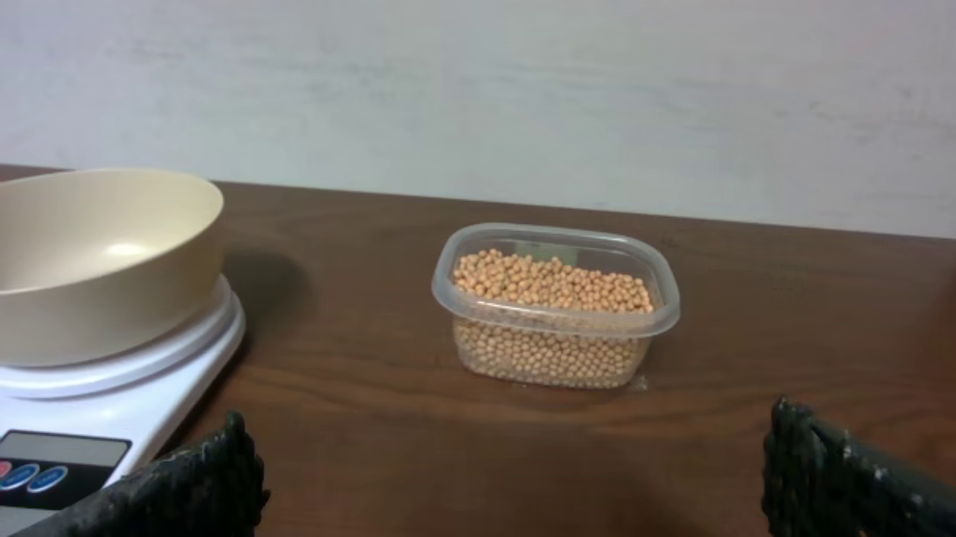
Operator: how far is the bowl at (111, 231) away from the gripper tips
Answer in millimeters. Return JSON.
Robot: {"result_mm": 402}
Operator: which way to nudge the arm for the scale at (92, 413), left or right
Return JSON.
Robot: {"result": "left"}
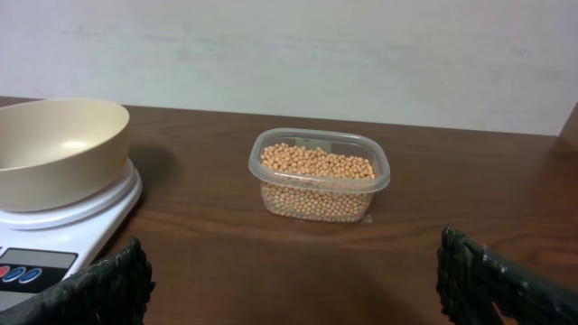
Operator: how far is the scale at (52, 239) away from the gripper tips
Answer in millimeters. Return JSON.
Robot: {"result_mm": 296}
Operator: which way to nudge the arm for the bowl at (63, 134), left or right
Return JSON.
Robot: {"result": "left"}
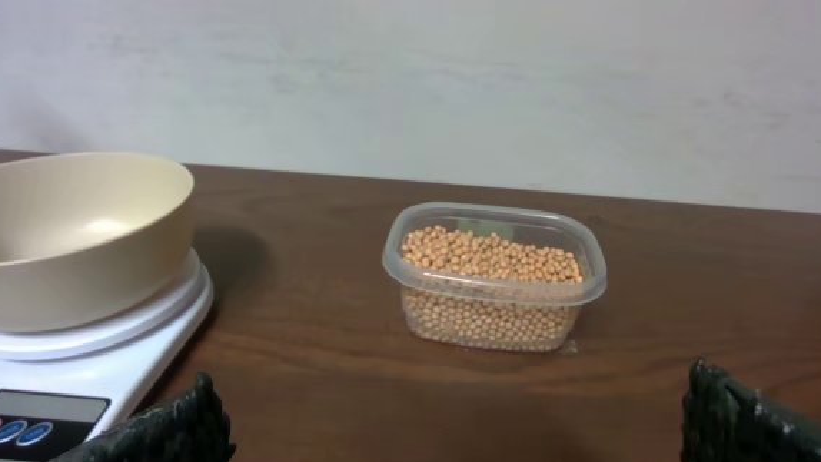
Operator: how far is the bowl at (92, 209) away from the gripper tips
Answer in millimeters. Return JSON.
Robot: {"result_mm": 401}
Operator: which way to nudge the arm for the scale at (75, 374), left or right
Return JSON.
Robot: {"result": "left"}
